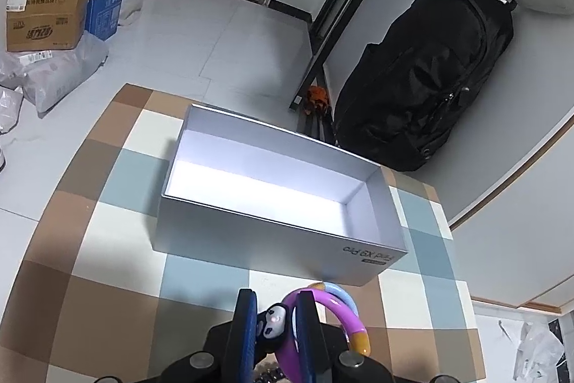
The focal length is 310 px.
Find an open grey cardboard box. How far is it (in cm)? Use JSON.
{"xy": [275, 229], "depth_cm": 19.0}
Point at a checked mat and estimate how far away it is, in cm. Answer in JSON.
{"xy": [83, 284], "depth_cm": 17.2}
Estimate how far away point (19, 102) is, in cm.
64.8
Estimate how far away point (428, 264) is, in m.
0.319
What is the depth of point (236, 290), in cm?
21.8
